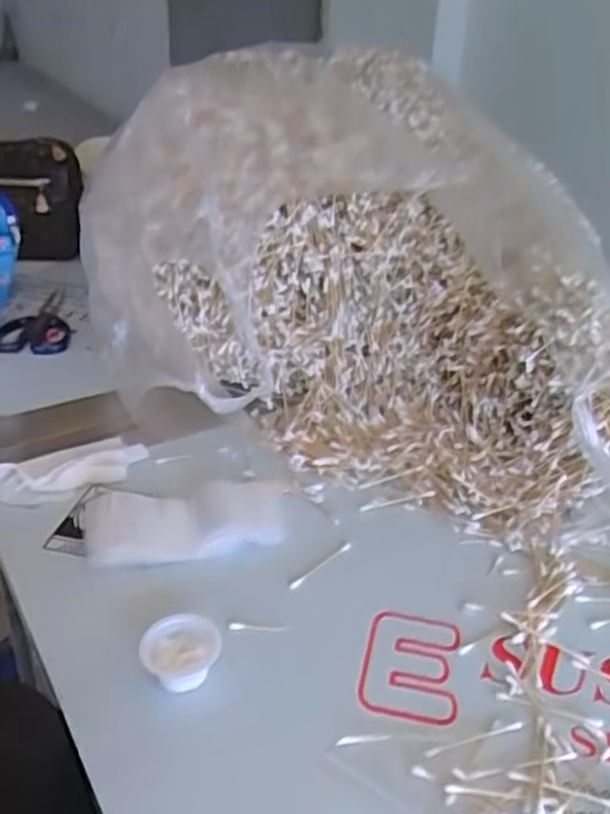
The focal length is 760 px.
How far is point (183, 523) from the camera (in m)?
0.646
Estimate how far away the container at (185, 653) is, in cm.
53.4
